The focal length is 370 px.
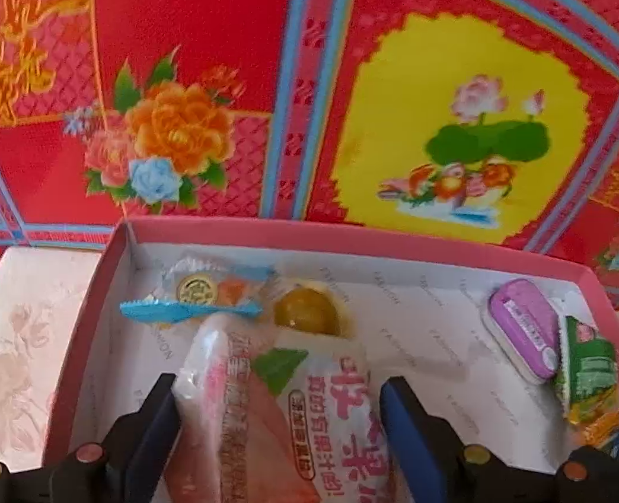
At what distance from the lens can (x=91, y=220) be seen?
15.3 cm

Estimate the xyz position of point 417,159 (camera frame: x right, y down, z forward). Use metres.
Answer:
(0.045, -0.038, 0.142)

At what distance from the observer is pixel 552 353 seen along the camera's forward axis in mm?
152

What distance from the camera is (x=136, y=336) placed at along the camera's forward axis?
0.448 ft

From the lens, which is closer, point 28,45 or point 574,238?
point 28,45

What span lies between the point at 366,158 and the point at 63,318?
0.491 feet

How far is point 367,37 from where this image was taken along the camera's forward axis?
0.105 meters

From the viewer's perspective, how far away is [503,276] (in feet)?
0.619

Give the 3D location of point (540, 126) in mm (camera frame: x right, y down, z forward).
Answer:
(99, -56, 126)

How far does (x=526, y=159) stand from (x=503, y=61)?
0.164 ft

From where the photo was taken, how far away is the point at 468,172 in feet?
0.480

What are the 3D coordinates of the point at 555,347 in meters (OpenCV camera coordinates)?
(0.131, 0.046, 0.154)

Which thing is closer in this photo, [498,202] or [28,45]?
[28,45]

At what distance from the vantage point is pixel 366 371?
0.112 metres

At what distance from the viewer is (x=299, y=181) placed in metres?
0.148

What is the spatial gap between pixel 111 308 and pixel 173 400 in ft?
0.194

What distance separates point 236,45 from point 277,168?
0.053 metres

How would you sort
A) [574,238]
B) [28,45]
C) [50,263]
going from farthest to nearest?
[574,238]
[50,263]
[28,45]

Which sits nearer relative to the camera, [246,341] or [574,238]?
[246,341]

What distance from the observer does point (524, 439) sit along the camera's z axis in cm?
13.6

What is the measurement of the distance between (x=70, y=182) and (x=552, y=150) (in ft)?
0.713

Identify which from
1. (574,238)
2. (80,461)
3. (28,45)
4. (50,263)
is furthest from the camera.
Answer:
(574,238)

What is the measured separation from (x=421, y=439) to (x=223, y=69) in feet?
0.416
